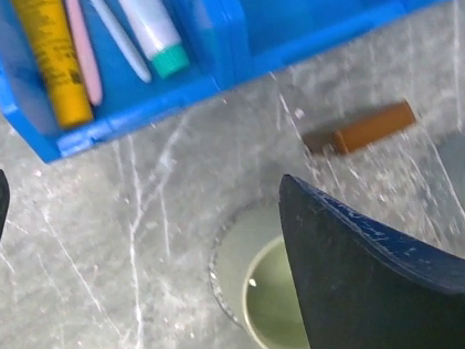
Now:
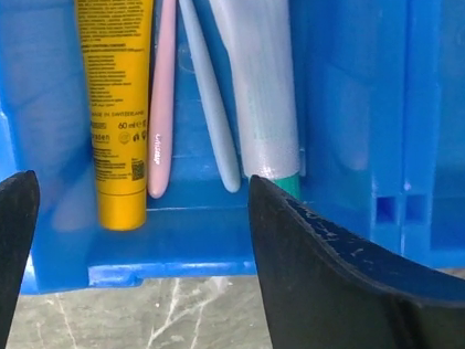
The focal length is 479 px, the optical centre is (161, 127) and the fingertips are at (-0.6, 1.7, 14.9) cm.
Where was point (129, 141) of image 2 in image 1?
[63, 58]
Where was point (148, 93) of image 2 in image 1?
[68, 26]
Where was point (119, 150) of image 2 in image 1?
[59, 65]
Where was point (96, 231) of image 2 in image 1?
[58, 128]
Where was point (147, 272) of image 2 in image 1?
[99, 134]
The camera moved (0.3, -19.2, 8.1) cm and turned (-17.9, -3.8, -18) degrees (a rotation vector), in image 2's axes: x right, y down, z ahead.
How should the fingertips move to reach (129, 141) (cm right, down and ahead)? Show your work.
In image 1: (63, 58)
Lens distortion: small
Without the rotation = (63, 58) rotated by (17.9, 3.8, 18) degrees = (140, -129)
Disparity in y = -129 − 141 = -270 px
Pixels from centre = -129 − 127 = -256 px
Depth = (focal length × move down − pixels from centre × move ahead) / disparity = (479 × (-19.2) − (-256) × 8.1) / (-270) = (-9196.8 − (-2073.6)) / (-270) = -7123.2 / (-270) = 26.4 cm
Right of the camera = (x − centre x) × depth / focal length = (129 − 161) × 26.4 / 479 = -1.8 cm
Down from the camera = (y − centre y) × depth / focal length = (141 − 127) × 26.4 / 479 = 0.8 cm
Offset = (right, down, depth) − fingertips = (-1.8, 0.8, 26.4) − (-0.6, 1.7, 14.9) = (-1.2, -0.9, 11.5) cm
Between the fingers? no
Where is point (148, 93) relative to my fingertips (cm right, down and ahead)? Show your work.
In image 1: (68, 26)
Lens distortion: small
Without the rotation = (68, 26) rotated by (17.9, 3.8, 18) degrees = (156, -166)
Disparity in y = -166 − 93 = -259 px
Pixels from centre = -166 − 127 = -293 px
Depth = (focal length × move down − pixels from centre × move ahead) / disparity = (479 × (-19.2) − (-293) × 8.1) / (-259) = (-9196.8 − (-2373.3)) / (-259) = -6823.5 / (-259) = 26.3 cm
Right of the camera = (x − centre x) × depth / focal length = (148 − 161) × 26.3 / 479 = -0.7 cm
Down from the camera = (y − centre y) × depth / focal length = (93 − 127) × 26.3 / 479 = -1.9 cm
Offset = (right, down, depth) − fingertips = (-0.7, -1.9, 26.3) − (-0.6, 1.7, 14.9) = (-0.1, -3.6, 11.4) cm
Between the fingers? no
